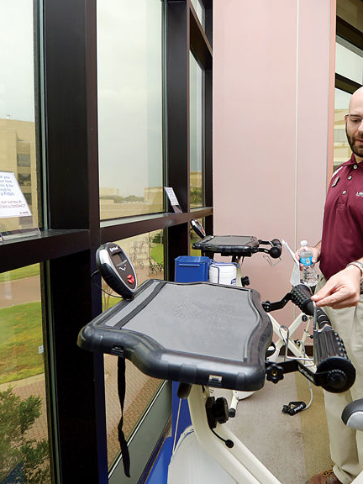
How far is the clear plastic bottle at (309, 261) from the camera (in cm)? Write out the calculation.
Endpoints: (305, 240), (310, 288)
True size ≈ 26.5 cm
Apparent size = √((310 - 305)² + (288 - 240)²) = 48 px
Focal length ≈ 390 px
Depth = focal length × true size / apparent size = 390 × 26.5 / 48 = 215.3 cm
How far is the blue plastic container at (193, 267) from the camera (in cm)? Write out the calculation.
Endpoints: (174, 261), (213, 261)
True size ≈ 20.0 cm
Apparent size = 213 - 174 = 39 px
Depth = focal length × true size / apparent size = 390 × 20.0 / 39 = 200.0 cm
